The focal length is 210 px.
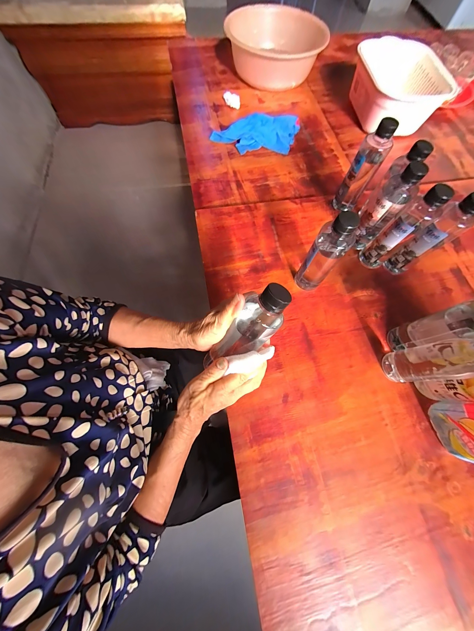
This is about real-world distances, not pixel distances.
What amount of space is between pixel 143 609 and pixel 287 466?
4.287 feet

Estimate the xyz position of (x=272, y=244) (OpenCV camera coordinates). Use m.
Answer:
(0.082, -0.165, 0.488)

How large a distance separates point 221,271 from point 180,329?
0.205 m

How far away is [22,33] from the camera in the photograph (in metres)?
1.053

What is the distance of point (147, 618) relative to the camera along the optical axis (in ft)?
2.962

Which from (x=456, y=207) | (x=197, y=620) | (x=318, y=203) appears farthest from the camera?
(x=197, y=620)

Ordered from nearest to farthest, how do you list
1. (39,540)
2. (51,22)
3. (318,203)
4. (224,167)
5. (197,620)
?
(39,540) < (318,203) < (224,167) < (197,620) < (51,22)

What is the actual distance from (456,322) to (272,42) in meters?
1.118

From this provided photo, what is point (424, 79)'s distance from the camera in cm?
62.1

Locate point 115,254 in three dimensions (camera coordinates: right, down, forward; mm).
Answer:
(-601, -301, 1045)

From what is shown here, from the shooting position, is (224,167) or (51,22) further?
(51,22)

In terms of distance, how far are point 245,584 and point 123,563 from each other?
1088mm

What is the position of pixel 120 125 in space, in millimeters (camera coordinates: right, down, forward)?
(-791, -1293, 1432)

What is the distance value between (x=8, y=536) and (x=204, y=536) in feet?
4.540

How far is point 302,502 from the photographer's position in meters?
0.326

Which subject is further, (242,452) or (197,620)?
(197,620)

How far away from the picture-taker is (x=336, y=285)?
0.457 metres

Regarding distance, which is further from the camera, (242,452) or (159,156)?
(159,156)

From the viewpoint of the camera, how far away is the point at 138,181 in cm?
169.6

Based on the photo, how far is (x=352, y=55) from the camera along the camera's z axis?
77.2 centimetres

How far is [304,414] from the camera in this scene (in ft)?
1.205

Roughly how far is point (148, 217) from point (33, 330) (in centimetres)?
106.5

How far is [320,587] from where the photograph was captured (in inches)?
11.63
